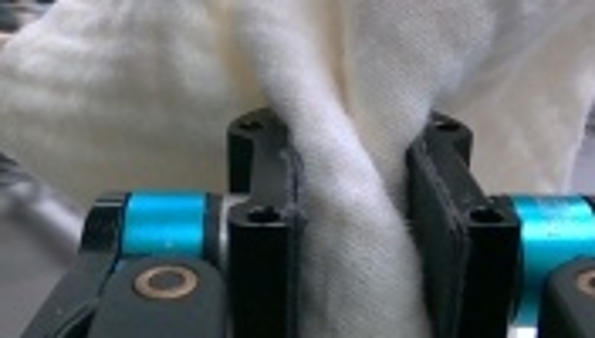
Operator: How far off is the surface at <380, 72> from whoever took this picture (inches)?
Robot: The camera is 4.2 in from the surface at <380, 72>.
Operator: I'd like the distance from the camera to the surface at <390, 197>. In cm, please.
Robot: Somewhere near 9.9 cm.
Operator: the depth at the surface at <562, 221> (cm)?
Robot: Close to 8.3 cm.
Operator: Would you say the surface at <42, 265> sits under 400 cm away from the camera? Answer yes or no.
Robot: Yes
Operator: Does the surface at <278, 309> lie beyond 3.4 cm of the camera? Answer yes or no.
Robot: Yes
